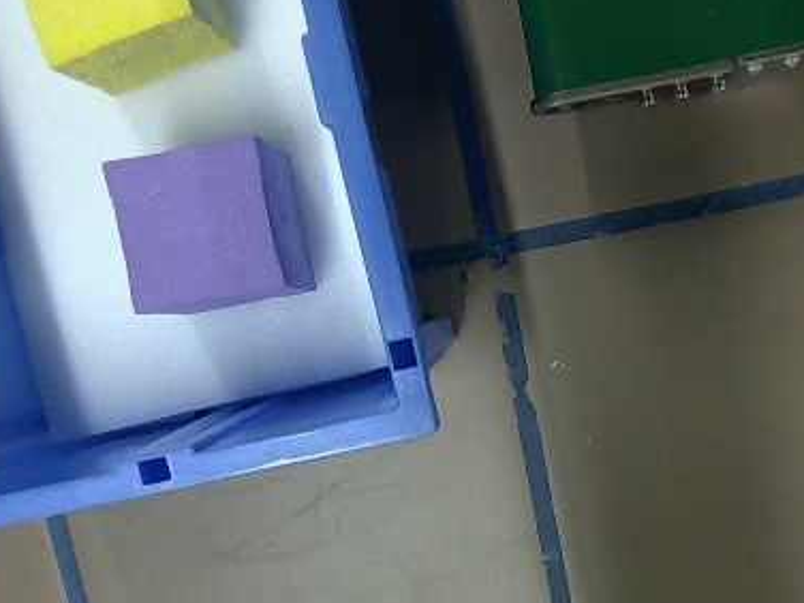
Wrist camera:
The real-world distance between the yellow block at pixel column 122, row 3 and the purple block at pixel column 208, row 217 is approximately 8.7 cm.
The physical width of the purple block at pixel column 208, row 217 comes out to 7.3 cm.
